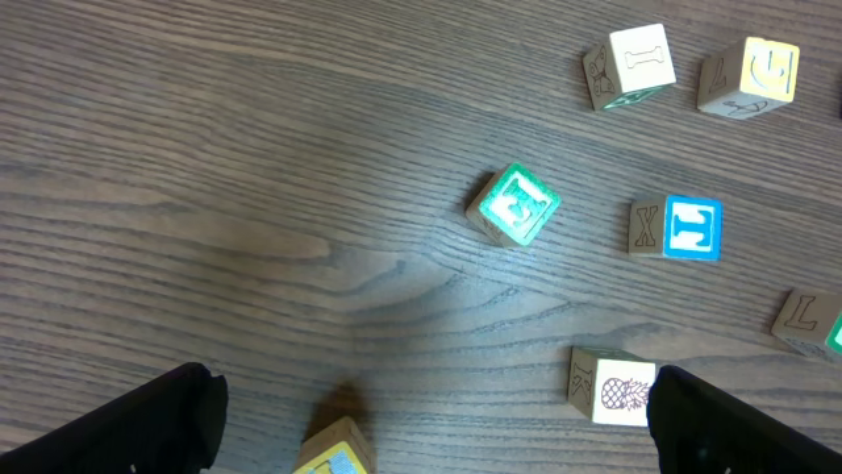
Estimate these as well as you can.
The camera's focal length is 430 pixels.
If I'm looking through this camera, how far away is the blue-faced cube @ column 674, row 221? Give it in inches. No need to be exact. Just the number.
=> 8
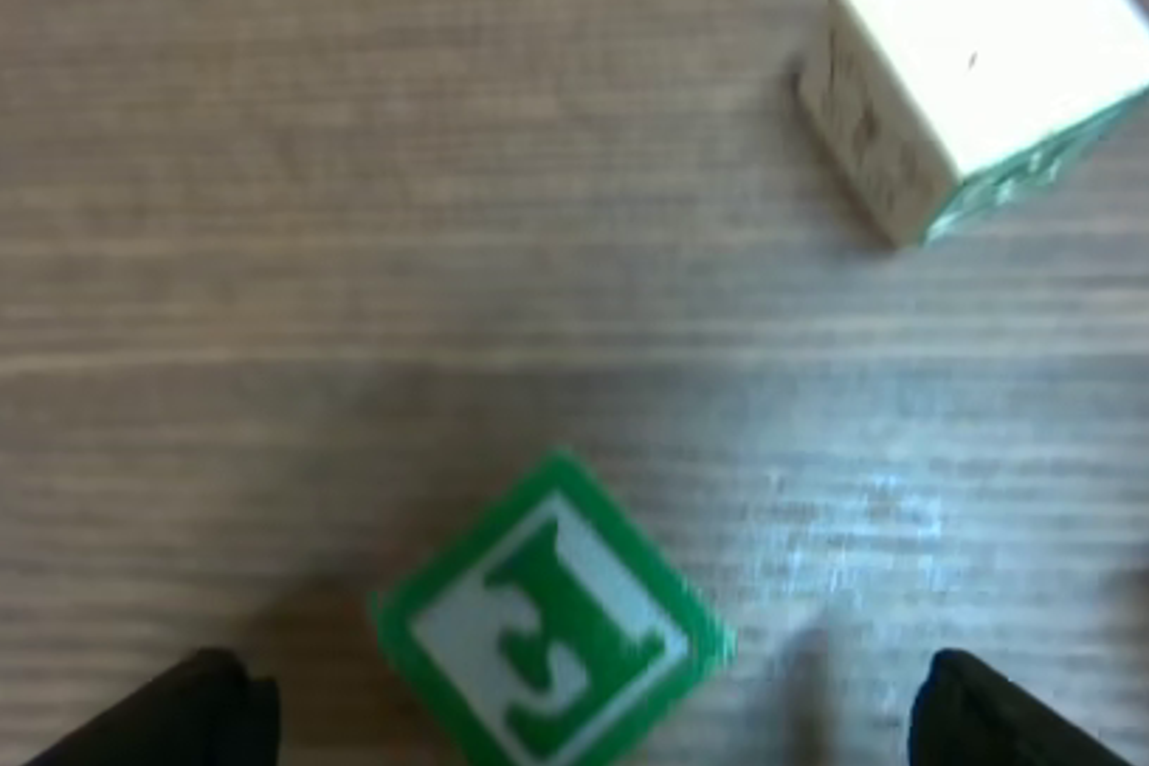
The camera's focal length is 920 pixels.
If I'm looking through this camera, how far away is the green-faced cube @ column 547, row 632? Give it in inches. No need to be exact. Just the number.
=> 4
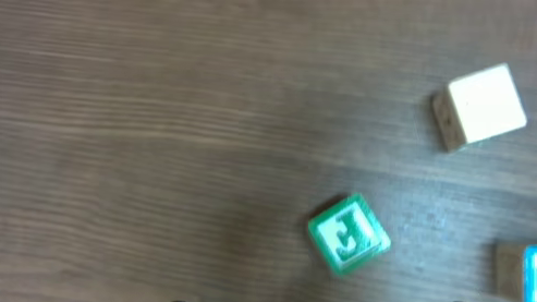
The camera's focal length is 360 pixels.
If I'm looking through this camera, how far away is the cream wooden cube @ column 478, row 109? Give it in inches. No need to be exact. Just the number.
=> 7
